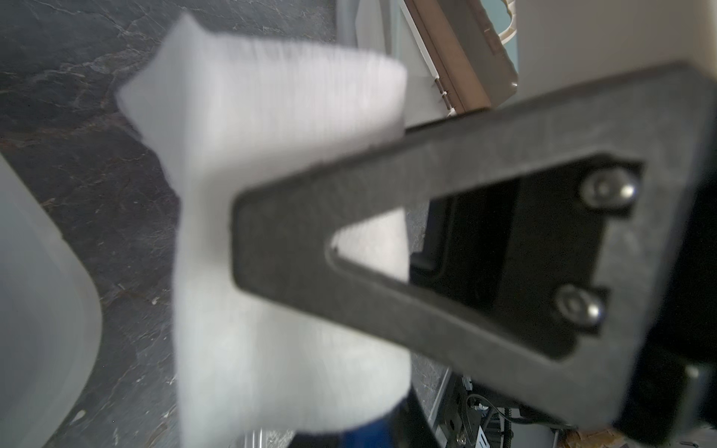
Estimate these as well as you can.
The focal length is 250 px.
Out of the surface at (98, 158) and the surface at (484, 76), which one is the farther away? The surface at (484, 76).
Estimate how far from the lens the surface at (154, 273) is. I need it in m. Roughly 0.169 m.
Estimate depth: the surface at (132, 388). I need it in m. Roughly 0.144 m.
Report the point-to-point distance between the surface at (484, 76) and the surface at (105, 293). I need it in m. Roughly 0.458 m.
Which of the surface at (285, 100) and the surface at (105, 293) is at the greater distance from the camera? The surface at (105, 293).
